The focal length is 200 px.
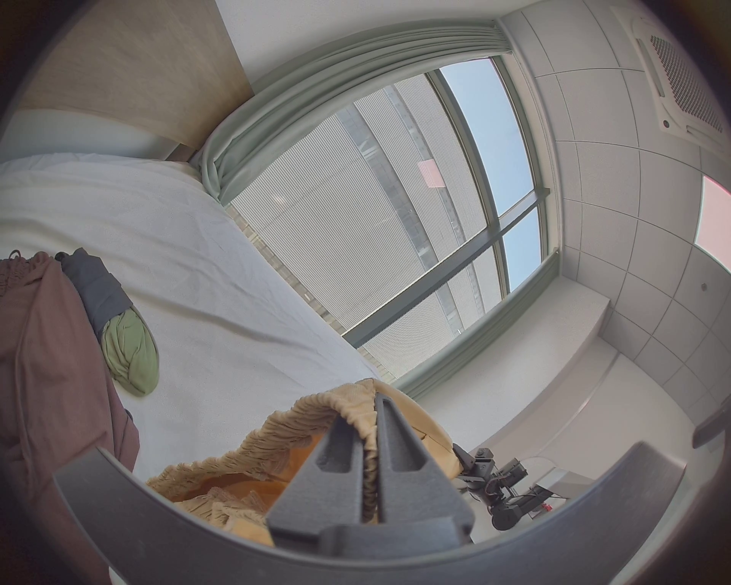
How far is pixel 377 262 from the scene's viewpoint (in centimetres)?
143.1

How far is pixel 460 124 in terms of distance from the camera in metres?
1.082

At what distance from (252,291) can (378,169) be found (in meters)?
1.036

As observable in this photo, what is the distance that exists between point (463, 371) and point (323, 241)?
1.946m

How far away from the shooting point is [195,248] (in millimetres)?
499

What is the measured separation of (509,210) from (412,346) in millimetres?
1666

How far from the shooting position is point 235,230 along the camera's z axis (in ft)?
2.840

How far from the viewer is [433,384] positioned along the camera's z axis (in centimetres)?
191.9

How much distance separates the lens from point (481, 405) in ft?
5.300

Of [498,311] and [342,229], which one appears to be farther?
[498,311]

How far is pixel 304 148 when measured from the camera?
0.942 meters

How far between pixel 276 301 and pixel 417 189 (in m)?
1.168

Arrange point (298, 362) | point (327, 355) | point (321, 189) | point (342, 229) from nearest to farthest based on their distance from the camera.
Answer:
1. point (298, 362)
2. point (327, 355)
3. point (321, 189)
4. point (342, 229)

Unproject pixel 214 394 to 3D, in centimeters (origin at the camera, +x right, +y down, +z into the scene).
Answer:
(-30.0, 20.3, 30.6)

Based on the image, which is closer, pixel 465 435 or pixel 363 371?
pixel 363 371

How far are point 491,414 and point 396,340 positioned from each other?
1.221 meters

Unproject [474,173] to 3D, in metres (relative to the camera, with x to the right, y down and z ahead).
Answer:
(0.885, -0.966, 1.333)

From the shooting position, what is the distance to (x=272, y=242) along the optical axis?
3.712ft

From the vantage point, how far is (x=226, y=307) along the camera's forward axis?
0.498m

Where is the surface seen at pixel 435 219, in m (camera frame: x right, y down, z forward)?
(0.539, -0.565, 1.422)

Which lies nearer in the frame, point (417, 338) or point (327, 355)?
point (327, 355)

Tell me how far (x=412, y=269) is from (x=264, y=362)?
1.302 meters

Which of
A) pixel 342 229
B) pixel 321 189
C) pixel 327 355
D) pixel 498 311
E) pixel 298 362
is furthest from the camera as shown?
pixel 498 311
